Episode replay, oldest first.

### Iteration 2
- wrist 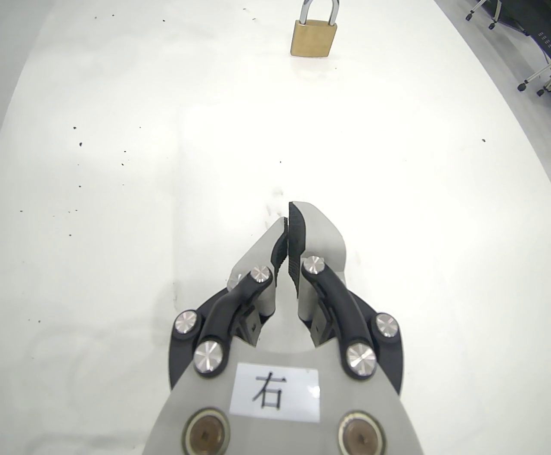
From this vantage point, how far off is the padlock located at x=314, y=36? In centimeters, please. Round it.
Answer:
20
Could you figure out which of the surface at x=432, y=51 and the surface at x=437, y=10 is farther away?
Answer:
surface at x=437, y=10

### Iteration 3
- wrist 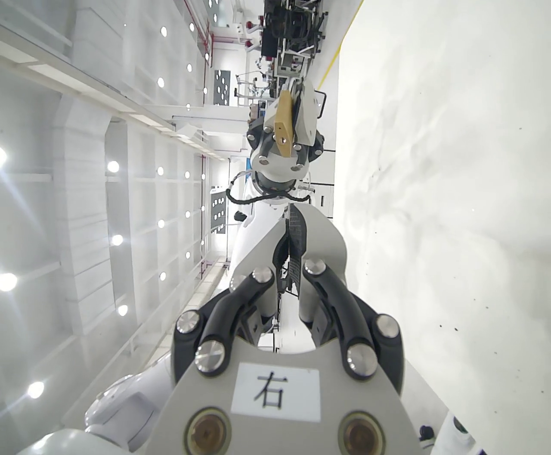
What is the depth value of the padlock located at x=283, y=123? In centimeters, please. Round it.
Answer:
16
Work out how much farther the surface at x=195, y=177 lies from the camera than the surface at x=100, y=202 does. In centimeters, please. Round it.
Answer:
284
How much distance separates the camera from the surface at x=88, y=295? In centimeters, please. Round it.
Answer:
294

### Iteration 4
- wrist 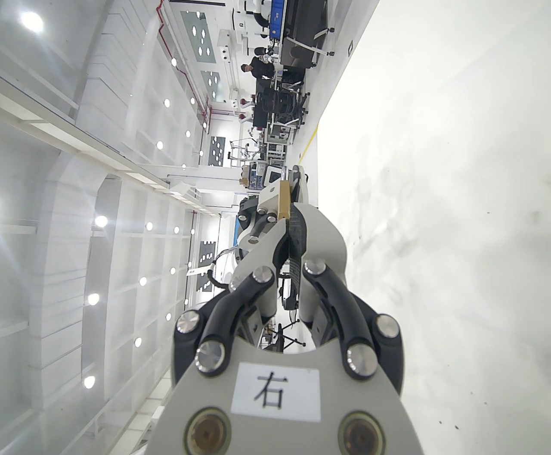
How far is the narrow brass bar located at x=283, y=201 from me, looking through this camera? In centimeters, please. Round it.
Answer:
16
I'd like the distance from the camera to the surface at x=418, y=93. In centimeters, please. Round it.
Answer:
20
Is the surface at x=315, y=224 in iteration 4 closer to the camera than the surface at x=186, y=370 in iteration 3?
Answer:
no
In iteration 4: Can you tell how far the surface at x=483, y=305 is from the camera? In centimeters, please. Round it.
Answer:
14
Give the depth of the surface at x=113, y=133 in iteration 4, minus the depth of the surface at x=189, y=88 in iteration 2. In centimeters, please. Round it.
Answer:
297
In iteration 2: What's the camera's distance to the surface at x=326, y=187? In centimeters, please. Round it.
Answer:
17
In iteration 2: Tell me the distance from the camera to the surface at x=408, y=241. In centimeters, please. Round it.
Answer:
16
